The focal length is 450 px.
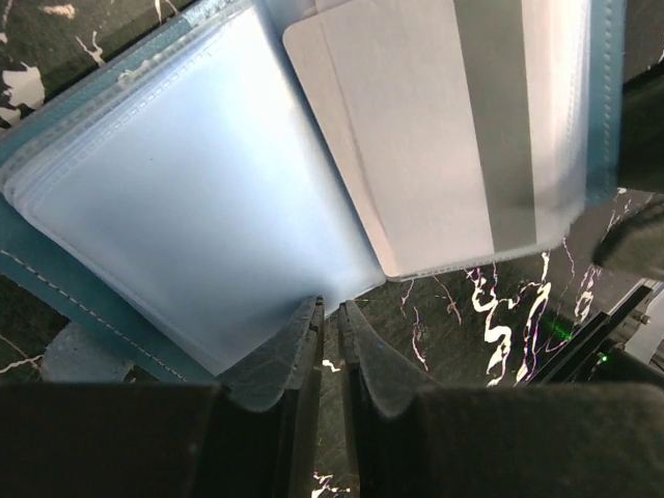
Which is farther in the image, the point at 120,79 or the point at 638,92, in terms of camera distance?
the point at 638,92

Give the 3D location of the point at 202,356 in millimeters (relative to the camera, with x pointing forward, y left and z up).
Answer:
(129, 37, -31)

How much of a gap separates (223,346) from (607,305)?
1.257ft

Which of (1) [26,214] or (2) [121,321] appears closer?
(1) [26,214]

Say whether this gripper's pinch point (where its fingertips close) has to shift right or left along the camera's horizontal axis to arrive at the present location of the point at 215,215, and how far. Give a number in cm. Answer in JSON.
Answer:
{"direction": "left", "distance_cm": 2.8}

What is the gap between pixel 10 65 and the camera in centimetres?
8.0

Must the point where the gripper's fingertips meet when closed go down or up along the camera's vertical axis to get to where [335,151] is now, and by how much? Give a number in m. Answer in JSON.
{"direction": "up", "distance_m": 0.045}

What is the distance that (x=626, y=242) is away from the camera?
10.7cm

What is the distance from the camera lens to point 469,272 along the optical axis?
0.214 meters

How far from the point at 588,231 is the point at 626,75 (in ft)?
0.332

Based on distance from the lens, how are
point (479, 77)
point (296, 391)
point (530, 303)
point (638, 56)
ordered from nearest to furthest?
point (296, 391) < point (479, 77) < point (638, 56) < point (530, 303)

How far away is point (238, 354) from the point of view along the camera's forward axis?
5.37 inches

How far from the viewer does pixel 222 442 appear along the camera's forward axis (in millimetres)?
41

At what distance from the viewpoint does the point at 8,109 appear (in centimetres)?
8.2

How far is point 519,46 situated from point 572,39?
0.012 m

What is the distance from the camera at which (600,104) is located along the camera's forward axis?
0.365 ft

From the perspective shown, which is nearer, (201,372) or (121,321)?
(121,321)

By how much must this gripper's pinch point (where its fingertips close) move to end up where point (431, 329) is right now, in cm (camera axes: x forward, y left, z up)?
(6.7, -4.9, -2.0)

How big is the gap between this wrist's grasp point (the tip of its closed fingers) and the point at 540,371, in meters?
0.279

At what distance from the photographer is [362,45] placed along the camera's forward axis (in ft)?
0.335

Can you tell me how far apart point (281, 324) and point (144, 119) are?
0.241 ft

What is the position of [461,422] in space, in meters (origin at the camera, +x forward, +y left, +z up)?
(0.032, -0.009, -0.013)

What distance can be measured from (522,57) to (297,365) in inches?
3.26

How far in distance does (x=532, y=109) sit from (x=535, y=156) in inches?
0.54

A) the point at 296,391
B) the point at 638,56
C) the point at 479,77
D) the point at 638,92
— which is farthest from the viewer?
the point at 638,56

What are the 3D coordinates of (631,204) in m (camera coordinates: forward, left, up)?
(0.308, -0.209, 0.031)

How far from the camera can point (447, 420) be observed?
3.2 centimetres
